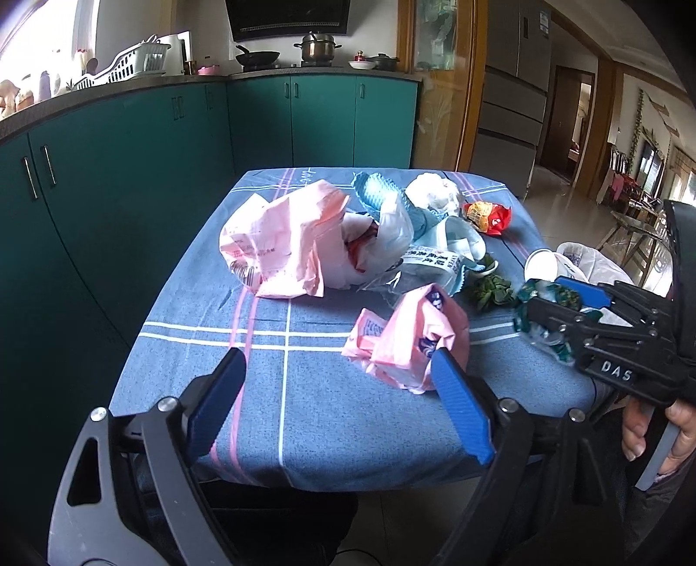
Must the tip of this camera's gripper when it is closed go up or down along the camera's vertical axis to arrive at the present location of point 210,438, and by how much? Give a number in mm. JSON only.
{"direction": "down", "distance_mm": 17}

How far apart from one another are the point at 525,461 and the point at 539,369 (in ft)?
0.612

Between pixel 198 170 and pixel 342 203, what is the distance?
1.227m

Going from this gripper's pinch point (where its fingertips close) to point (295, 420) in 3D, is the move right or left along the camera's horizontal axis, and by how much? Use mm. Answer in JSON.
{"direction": "left", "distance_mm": 27}

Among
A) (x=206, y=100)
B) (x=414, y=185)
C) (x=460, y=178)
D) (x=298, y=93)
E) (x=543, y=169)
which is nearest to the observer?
(x=414, y=185)

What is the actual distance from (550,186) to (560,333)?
11.591 feet

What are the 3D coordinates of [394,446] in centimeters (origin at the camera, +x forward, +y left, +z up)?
(14.2, -3.6, -10.4)

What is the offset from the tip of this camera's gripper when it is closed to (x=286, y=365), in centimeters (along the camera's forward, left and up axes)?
(5.6, 3.7, -2.7)

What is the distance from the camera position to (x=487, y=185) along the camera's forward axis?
1.470 ft

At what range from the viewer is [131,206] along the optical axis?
1.984 feet

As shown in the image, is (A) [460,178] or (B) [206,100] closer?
(A) [460,178]

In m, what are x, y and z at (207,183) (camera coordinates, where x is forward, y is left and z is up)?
(1.222, 0.679, 0.505)

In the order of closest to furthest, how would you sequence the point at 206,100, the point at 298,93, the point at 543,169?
the point at 206,100 < the point at 298,93 < the point at 543,169

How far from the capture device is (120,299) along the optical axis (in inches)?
22.07

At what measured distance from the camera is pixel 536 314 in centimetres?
15.3

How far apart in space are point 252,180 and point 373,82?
146.4 cm

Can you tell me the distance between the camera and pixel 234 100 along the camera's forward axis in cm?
134.8

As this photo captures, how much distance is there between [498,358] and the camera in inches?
7.40

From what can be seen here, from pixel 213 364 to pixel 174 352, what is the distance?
40 mm

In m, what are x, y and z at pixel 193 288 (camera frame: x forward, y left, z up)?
(0.241, 0.144, -0.008)

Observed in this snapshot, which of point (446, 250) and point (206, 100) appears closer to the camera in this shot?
point (446, 250)

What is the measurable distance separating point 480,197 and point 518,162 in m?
1.802

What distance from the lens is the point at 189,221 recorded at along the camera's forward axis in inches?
41.12

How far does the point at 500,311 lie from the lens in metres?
0.227

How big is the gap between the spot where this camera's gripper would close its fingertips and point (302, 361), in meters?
0.069

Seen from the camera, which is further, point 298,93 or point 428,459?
point 298,93

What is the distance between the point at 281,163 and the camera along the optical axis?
1700 mm
